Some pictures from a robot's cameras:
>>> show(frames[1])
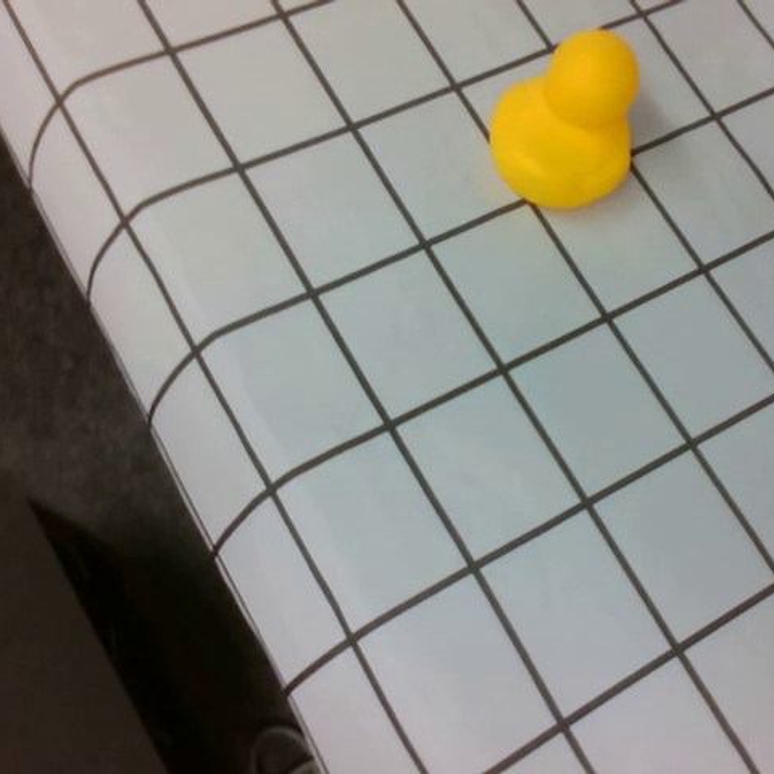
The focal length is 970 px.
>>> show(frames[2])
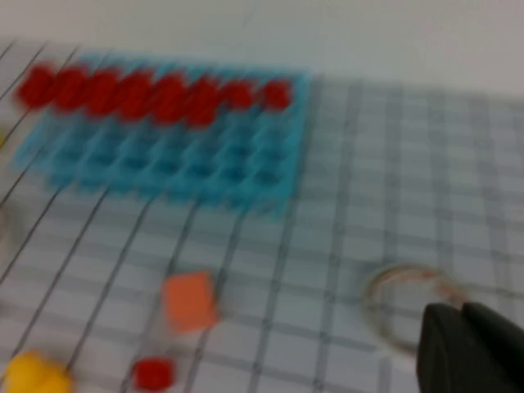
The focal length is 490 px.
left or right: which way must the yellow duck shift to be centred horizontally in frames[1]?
Left.
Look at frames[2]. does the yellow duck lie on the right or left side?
Left.
